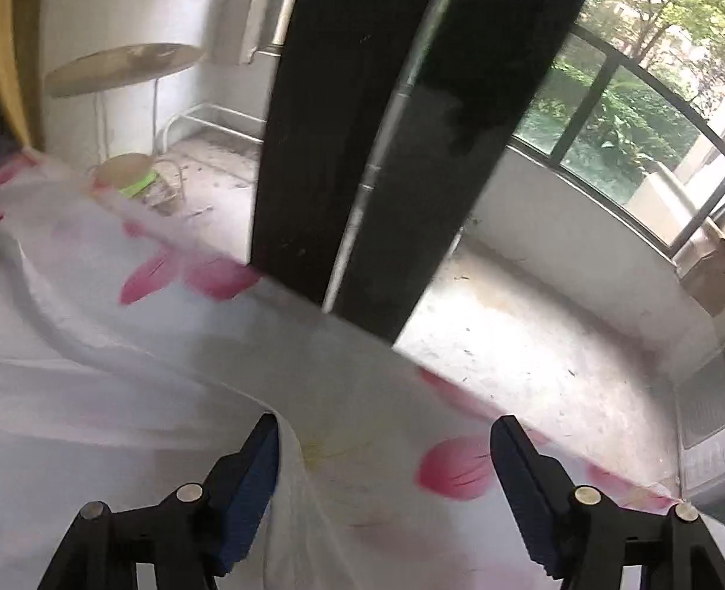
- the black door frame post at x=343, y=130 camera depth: 17.8 cm
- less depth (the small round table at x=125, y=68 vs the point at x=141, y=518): the point at x=141, y=518
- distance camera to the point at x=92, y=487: 11.4 cm
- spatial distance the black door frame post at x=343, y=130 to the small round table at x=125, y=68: 80.9 cm
